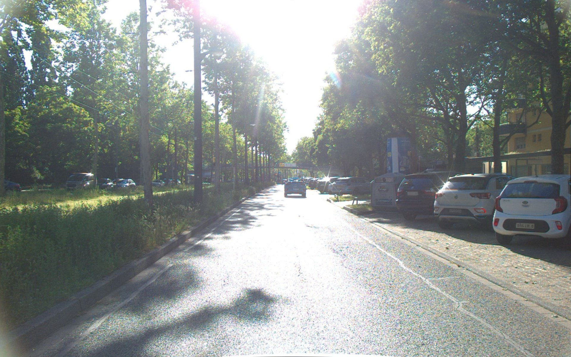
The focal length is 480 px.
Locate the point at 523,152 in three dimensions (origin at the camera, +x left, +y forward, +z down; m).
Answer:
(-27.59, 56.67, -2.65)

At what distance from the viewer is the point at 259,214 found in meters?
20.6

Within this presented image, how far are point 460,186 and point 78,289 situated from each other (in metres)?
10.8

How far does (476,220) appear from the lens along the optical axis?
12.9m

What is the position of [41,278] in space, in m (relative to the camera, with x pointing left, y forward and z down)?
(2.89, 5.58, 1.14)

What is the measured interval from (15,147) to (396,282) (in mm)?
44196

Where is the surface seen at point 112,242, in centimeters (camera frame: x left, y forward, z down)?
(275, 744, 98)

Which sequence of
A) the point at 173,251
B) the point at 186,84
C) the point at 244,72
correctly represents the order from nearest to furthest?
1. the point at 173,251
2. the point at 244,72
3. the point at 186,84

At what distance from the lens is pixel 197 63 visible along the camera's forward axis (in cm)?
1920

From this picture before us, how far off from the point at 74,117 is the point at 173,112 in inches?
447

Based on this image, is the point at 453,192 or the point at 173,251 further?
the point at 453,192

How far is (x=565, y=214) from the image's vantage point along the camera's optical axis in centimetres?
968

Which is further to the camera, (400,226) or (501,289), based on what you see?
(400,226)

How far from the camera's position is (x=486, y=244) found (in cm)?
1111

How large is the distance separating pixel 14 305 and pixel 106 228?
3806mm

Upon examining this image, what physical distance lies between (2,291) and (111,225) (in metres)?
4.05

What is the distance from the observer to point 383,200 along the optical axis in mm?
20570

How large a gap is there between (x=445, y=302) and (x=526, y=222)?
500 cm

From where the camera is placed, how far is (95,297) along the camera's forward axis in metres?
5.77

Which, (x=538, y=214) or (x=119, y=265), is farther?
(x=538, y=214)

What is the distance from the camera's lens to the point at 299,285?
6992mm

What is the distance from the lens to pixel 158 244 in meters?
9.48

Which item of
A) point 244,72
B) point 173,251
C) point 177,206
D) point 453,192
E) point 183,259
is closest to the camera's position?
point 183,259
